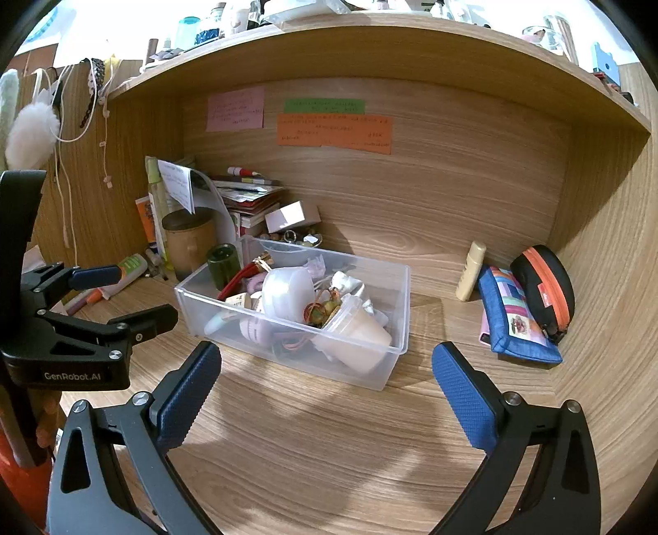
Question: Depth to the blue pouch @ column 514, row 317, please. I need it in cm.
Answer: 25.6

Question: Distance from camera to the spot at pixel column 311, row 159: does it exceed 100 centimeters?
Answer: no

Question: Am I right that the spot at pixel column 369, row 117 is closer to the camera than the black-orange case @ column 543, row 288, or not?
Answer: no

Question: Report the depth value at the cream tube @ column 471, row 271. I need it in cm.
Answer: 35.6

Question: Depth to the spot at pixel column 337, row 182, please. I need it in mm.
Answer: 422

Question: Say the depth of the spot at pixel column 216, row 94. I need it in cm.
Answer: 39.6

